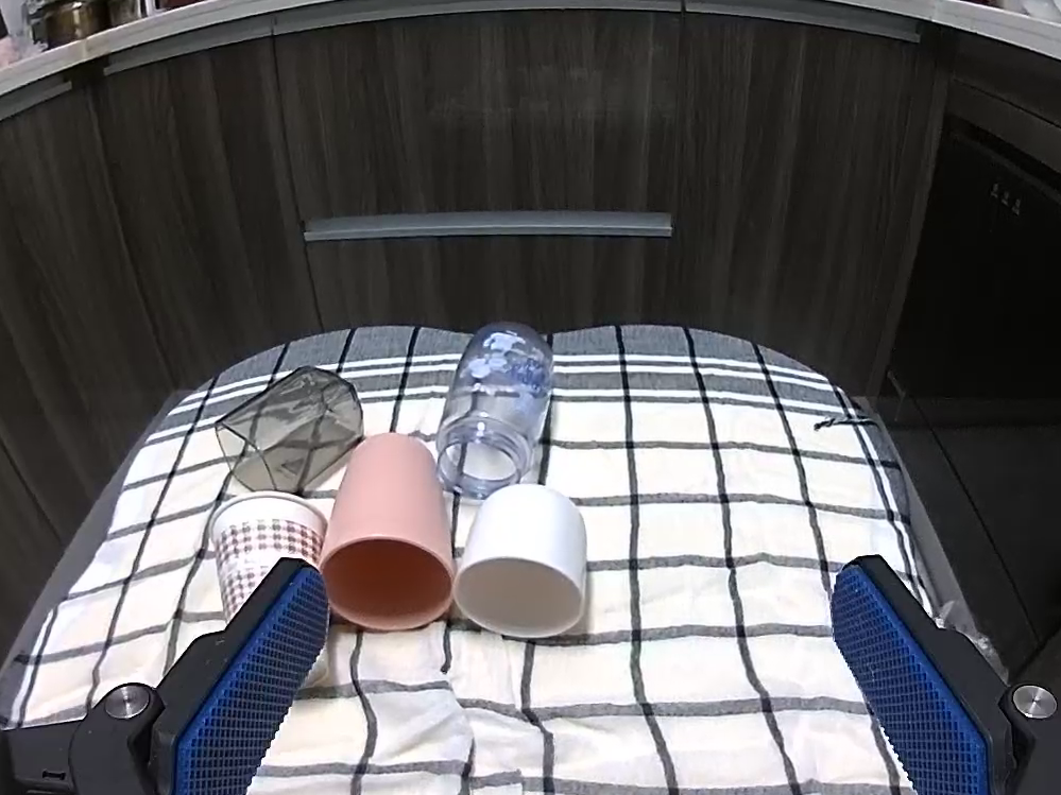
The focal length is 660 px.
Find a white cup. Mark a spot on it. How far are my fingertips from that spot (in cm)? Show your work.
Where the fingertips would meet: pixel (587, 563), depth ≈ 12.9 cm
White cup: pixel (525, 555), depth ≈ 31.1 cm
Forward = object depth - fingertip depth = 31.1 - 12.9 = 18.2 cm
Right of the fingertips ≈ -2.9 cm
Down from the fingertips ≈ 4.8 cm
Straight-line distance = sqrt(forward^2 + right^2 + down^2) = sqrt(18.2^2 + (-2.9)^2 + 4.8^2) = 19.0 cm
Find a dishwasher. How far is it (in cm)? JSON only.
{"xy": [1059, 332], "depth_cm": 59.6}
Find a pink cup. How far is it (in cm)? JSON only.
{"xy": [390, 534], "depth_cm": 31.2}
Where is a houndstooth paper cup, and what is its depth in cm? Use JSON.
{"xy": [257, 545], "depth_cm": 31.0}
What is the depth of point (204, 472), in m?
0.440
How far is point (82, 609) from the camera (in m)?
0.322
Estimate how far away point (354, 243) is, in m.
0.996
